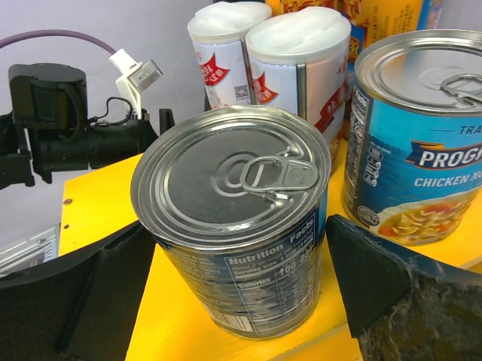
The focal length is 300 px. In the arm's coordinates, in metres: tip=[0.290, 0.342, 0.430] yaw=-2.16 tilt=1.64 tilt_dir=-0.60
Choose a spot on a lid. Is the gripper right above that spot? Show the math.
Lid: pixel (230, 178)
Spot straight below the gripper: (242, 220)
Gap right in the image ~ 0.002 m
Gap up in the image ~ -0.010 m (as if seen from straight overhead; perspective puts the point's pixel above the landing spot)
Image right, in the arm's axes = (cos(yaw), sin(yaw)) = (cos(-2.16), sin(-2.16)) = (-0.556, -0.831)
Image up, in the arm's axes = (-sin(yaw), cos(yaw)) = (0.831, -0.556)
Move = gap right * image right + gap up * image up = 0.002 * (-0.556, -0.831) + (-0.010) * (0.831, -0.556) = (-0.009, 0.004) m
Target = tip + move = (0.290, 0.342) + (-0.009, 0.004) = (0.281, 0.346) m
Distance to move = sqrt((-0.009)**2 + 0.004**2) = 0.010 m
Lined up (within 0.02 m)? 0.010 < 0.02, so yes
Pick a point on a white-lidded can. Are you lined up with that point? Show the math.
White-lidded can: pixel (297, 49)
Spot straight below the gripper: (242, 220)
Gap right in the image ~ 0.039 m
Gap up in the image ~ 0.085 m
Image right, in the arm's axes = (cos(yaw), sin(yaw)) = (cos(-2.16), sin(-2.16)) = (-0.556, -0.831)
Image up, in the arm's axes = (-sin(yaw), cos(yaw)) = (0.831, -0.556)
Move = gap right * image right + gap up * image up = 0.039 * (-0.556, -0.831) + 0.085 * (0.831, -0.556) = (0.049, -0.080) m
Target = tip + move = (0.290, 0.342) + (0.049, -0.080) = (0.339, 0.262) m
Distance to move = sqrt(0.049**2 + (-0.080)**2) = 0.094 m
Lined up (within 0.02 m)? 0.094 >= 0.02, so no
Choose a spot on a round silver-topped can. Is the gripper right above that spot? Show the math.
Round silver-topped can: pixel (414, 168)
Spot straight below the gripper: (242, 220)
Gap right in the image ~ 0.091 m
Gap up in the image ~ 0.021 m
Image right, in the arm's axes = (cos(yaw), sin(yaw)) = (cos(-2.16), sin(-2.16)) = (-0.556, -0.831)
Image up, in the arm's axes = (-sin(yaw), cos(yaw)) = (0.831, -0.556)
Move = gap right * image right + gap up * image up = 0.091 * (-0.556, -0.831) + 0.021 * (0.831, -0.556) = (-0.033, -0.087) m
Target = tip + move = (0.290, 0.342) + (-0.033, -0.087) = (0.257, 0.255) m
Distance to move = sqrt((-0.033)**2 + (-0.087)**2) = 0.093 m
Lined up (within 0.02 m)? 0.093 >= 0.02, so no
